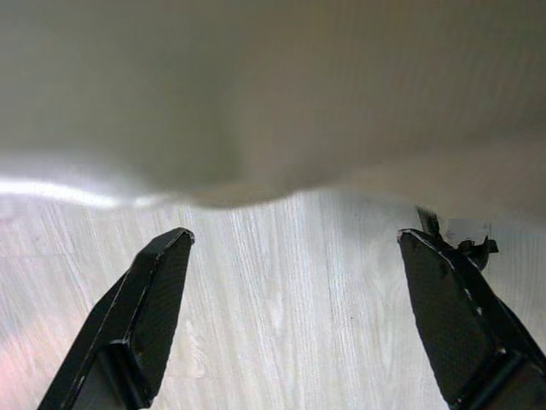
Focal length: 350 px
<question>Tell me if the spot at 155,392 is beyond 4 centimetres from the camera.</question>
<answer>yes</answer>
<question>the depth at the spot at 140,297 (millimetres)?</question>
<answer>73 millimetres</answer>
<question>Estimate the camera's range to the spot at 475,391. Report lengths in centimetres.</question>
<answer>7.1 centimetres</answer>
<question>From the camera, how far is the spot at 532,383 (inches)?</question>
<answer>2.5 inches</answer>
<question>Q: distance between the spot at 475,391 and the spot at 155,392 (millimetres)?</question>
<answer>68 millimetres</answer>
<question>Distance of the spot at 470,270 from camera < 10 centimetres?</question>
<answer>yes</answer>
